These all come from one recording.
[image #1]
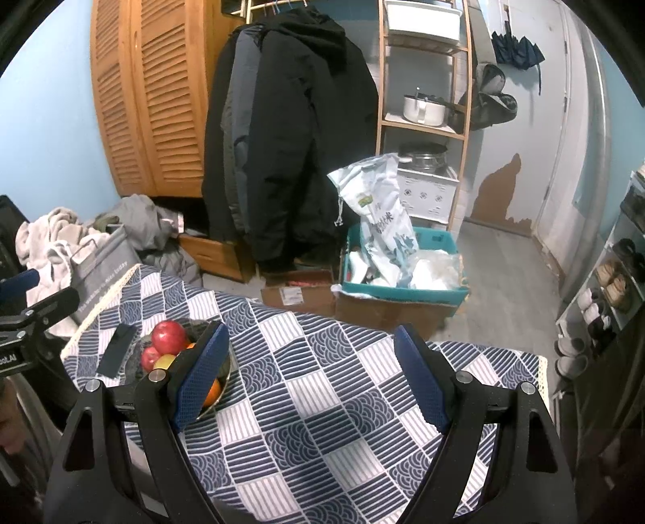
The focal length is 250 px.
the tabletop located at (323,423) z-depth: 35 centimetres
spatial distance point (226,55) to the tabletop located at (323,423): 94 centimetres
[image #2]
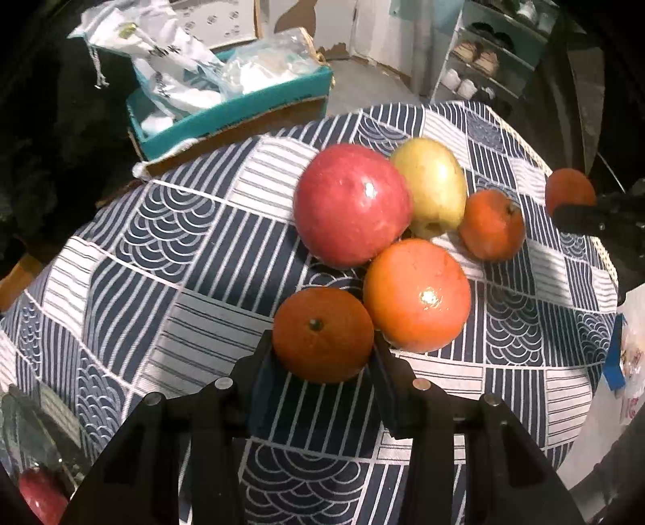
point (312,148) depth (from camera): 19 centimetres
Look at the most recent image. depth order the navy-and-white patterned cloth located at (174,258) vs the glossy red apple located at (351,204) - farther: the navy-and-white patterned cloth
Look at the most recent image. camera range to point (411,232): 17 centimetres
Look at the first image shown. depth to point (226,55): 52 centimetres
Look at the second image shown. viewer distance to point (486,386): 14 centimetres
